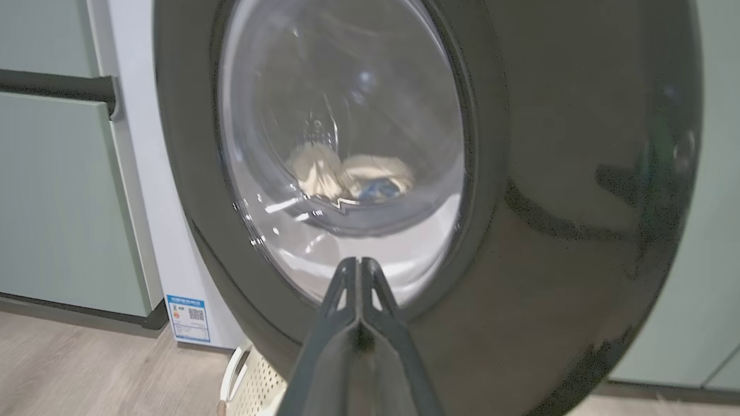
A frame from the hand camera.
does the spot at (45,88) sit further than 34in away from the lens
True or false?
=> false
Which one is closer up, the spot at (15,119) or the spot at (97,232)?
=> the spot at (15,119)
The spot at (189,328) closer than the spot at (239,353)? True or false?
=> false
how far is the spot at (161,289) from the spot at (189,328) in real life
Give it in inches.
=> 3.4in
